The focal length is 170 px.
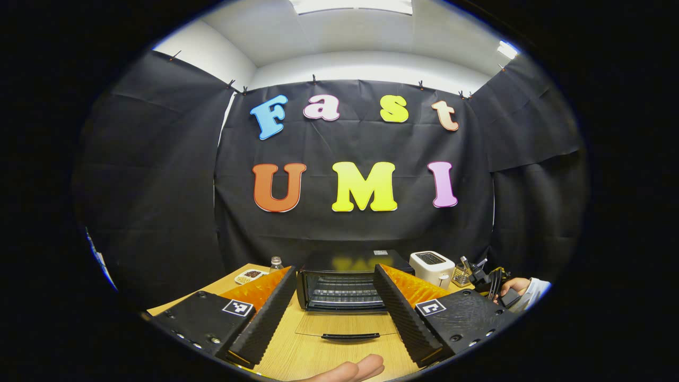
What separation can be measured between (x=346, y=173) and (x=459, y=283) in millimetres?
794

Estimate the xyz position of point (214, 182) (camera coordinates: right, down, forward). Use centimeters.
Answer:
(-72.5, -8.1, 80.8)

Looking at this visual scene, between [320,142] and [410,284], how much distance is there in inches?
35.70

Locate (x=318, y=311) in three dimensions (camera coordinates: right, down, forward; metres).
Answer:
(-0.059, 0.400, 0.397)

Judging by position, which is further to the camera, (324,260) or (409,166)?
(409,166)

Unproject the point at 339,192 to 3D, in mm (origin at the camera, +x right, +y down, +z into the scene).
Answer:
(8, -14, 845)

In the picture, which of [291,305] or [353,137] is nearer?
[291,305]

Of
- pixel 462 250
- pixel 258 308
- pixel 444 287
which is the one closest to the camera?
pixel 258 308

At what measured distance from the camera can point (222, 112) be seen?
79.1cm

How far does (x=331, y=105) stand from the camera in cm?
93.1

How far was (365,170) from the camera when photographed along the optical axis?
34.30 inches

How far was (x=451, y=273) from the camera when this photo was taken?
15.72 inches

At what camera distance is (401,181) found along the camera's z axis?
840 mm

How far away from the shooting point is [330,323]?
0.36m

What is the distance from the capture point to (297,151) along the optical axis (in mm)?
892

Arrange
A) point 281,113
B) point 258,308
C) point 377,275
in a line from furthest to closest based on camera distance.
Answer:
point 281,113 > point 377,275 > point 258,308

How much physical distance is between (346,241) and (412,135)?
2.524ft

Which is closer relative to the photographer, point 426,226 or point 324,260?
point 324,260

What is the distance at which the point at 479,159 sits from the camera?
0.73m

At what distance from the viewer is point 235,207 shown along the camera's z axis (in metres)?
0.83

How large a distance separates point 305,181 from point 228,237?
0.60 m

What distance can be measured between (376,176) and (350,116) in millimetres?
449

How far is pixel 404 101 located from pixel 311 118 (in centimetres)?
63.6
